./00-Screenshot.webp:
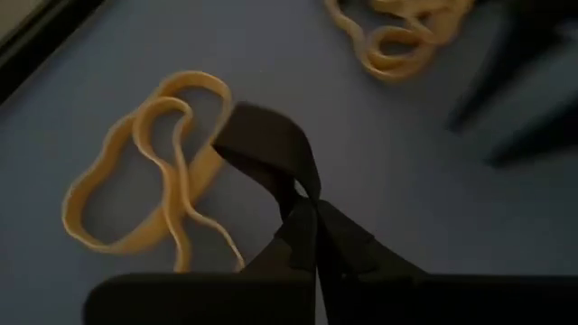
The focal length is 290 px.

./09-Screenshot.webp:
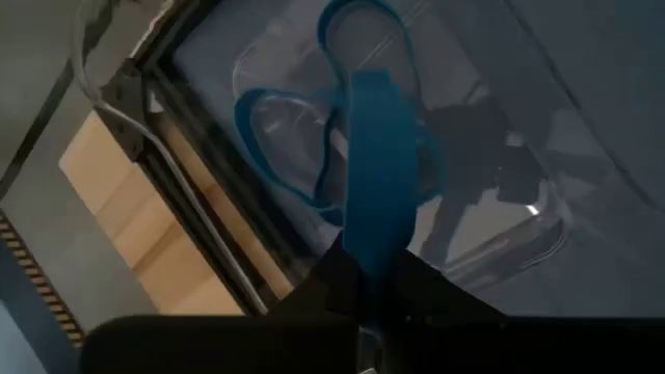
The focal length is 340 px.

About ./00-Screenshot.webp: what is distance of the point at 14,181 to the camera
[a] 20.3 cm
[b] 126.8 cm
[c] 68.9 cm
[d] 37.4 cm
a

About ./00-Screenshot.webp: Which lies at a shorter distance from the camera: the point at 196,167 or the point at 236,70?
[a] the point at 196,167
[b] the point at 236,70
a

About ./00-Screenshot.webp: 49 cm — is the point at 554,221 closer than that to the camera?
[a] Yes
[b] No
a

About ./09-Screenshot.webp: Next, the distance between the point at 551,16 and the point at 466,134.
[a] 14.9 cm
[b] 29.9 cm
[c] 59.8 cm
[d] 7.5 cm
d

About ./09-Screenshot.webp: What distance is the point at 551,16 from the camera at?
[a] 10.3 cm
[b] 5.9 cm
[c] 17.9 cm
c

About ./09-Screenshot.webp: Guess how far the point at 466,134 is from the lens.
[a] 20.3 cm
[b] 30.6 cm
a

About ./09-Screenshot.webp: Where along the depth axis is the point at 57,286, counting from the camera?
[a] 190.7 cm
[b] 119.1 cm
a

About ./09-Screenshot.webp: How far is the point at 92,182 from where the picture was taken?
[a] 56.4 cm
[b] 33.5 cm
b

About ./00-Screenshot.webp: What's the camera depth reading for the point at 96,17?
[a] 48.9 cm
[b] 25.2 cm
b

